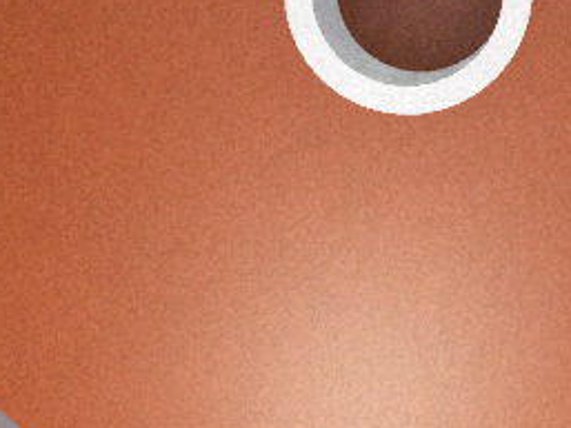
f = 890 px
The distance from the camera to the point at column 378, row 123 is 15.9in.
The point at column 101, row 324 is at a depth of 18.6in.
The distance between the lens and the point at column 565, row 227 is 15.5in.
